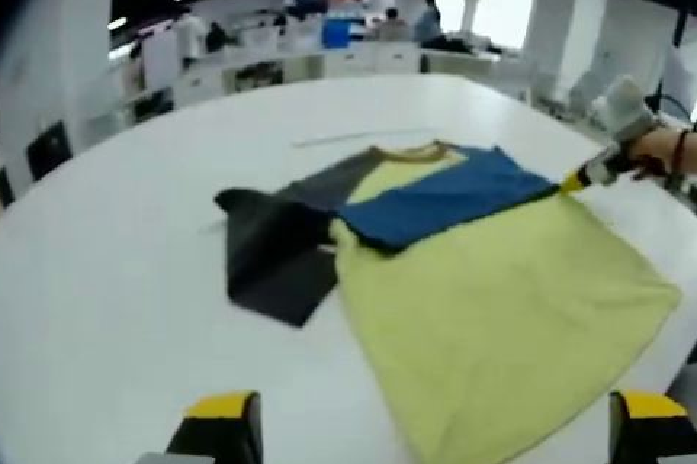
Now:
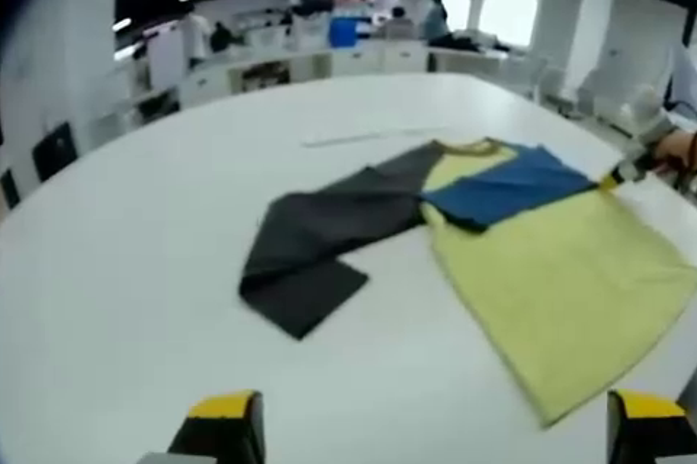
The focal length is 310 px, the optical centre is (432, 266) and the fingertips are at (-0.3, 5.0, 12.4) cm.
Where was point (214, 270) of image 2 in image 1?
[202, 270]
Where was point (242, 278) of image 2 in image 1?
[229, 276]
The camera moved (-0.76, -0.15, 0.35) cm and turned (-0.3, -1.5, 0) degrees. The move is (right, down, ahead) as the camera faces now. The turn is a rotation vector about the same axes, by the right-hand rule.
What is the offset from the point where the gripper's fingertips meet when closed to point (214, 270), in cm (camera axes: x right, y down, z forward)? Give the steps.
Same point in image 1: (202, 270)
Lens distortion: too large to triangulate
Estimated depth ≈ 25.2 cm
Right of the camera ≈ -21.8 cm
Down from the camera ≈ 0.4 cm
From the fingertips = (right, down, depth) − fingertips = (-21.8, 0.4, 25.2) − (-0.3, 5.0, 12.4) = (-21.5, -4.6, 12.8) cm
Between the fingers? no
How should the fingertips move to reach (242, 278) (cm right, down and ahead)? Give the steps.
Same point in image 1: (229, 276)
Lens distortion: too large to triangulate
Estimated depth ≈ 23.9 cm
Right of the camera ≈ -17.0 cm
Down from the camera ≈ 1.1 cm
From the fingertips = (right, down, depth) − fingertips = (-17.0, 1.1, 23.9) − (-0.3, 5.0, 12.4) = (-16.7, -3.9, 11.5) cm
Between the fingers? no
